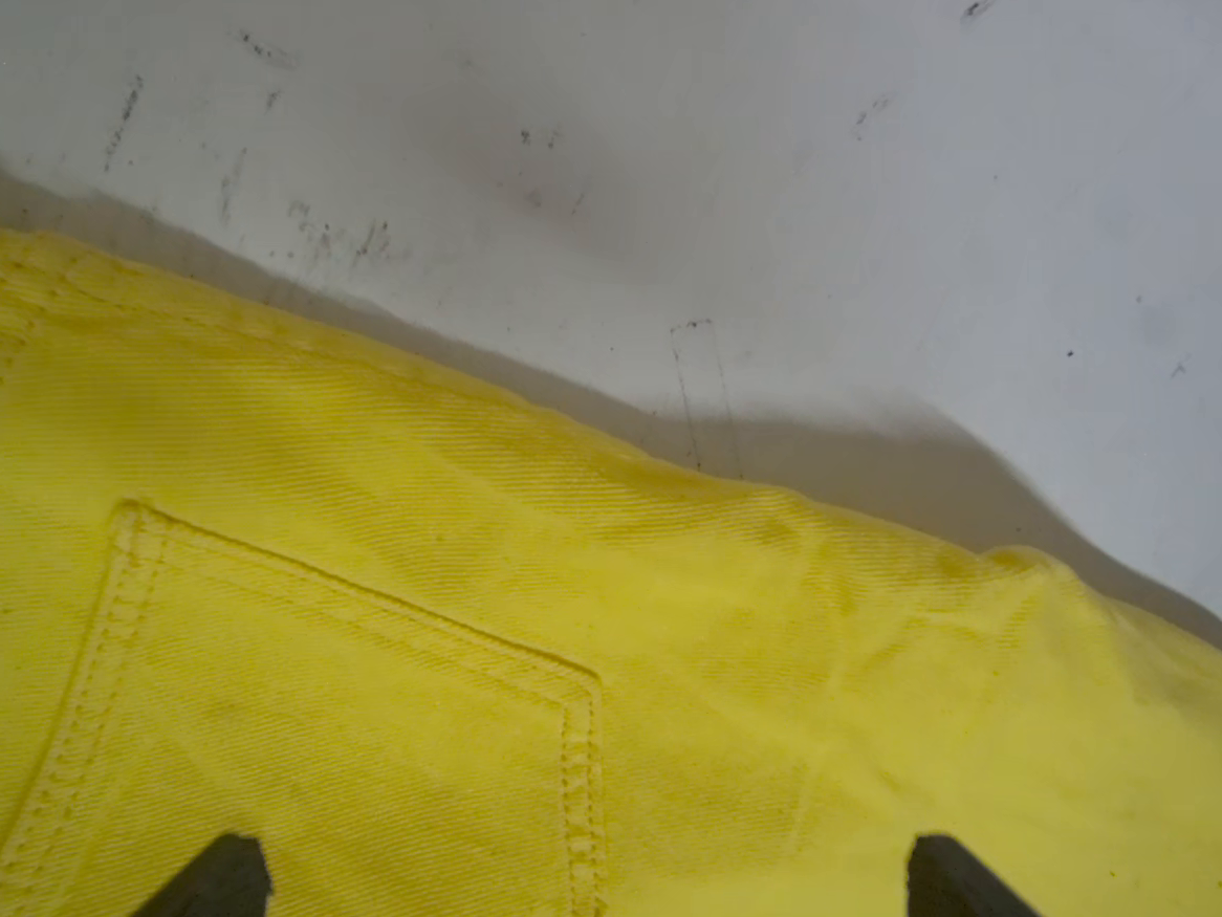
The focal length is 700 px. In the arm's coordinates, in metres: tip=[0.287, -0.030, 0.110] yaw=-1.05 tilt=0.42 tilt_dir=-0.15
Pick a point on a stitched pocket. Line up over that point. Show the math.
Stitched pocket: pixel (280, 705)
Going straight down, the gripper lands at: (499, 641)
Gap right in the image ≈ -0.052 m
Gap up in the image ≈ -0.012 m
Image right, in the arm's axes = (cos(yaw), sin(yaw)) = (cos(-1.05), sin(-1.05)) = (0.498, -0.867)
Image up, in the arm's axes = (-sin(yaw), cos(yaw)) = (0.867, 0.498)
Move = gap right × image right + gap up × image up = -0.052 × (0.498, -0.867) + (-0.012) × (0.867, 0.498) = (-0.036, 0.039) m
Target = tip + move = (0.287, -0.030) + (-0.036, 0.039) = (0.251, 0.009) m
Length of the move = √((-0.036)² + 0.039²) = 0.053 m
Lined up already (within 0.02 m)? 0.053 ≥ 0.02, so no
